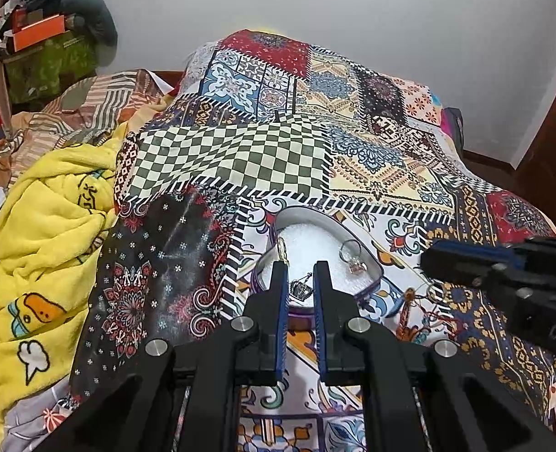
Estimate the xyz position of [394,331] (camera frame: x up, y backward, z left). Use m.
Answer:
(-0.088, -0.203, -0.092)

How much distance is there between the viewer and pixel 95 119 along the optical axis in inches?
26.73

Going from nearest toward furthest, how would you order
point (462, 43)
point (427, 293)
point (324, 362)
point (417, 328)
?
1. point (324, 362)
2. point (417, 328)
3. point (427, 293)
4. point (462, 43)

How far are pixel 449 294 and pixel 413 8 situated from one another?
1499 millimetres

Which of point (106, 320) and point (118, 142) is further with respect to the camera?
point (118, 142)

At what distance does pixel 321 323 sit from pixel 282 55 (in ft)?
2.359

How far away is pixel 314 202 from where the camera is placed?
289 millimetres

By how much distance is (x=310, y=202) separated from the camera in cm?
28.9

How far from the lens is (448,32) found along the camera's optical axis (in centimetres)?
105.8

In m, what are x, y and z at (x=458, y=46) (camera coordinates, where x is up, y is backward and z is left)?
(1.010, -1.109, -1.019)

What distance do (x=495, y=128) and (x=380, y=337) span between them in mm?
2204

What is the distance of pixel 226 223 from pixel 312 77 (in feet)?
1.805

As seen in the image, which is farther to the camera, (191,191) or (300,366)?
(191,191)

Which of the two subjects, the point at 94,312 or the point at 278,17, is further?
the point at 278,17

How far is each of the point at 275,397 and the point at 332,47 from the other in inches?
59.82

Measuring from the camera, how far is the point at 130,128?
458 millimetres

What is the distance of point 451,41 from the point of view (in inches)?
43.12

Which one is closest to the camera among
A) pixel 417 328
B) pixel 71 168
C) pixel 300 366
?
pixel 300 366

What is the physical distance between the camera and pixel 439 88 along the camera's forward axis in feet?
4.385

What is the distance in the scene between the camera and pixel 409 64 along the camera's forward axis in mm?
1249

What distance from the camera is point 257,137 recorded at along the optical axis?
324mm

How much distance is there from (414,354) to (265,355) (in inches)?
1.67

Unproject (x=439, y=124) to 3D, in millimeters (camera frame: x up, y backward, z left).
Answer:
(294, -693, -478)
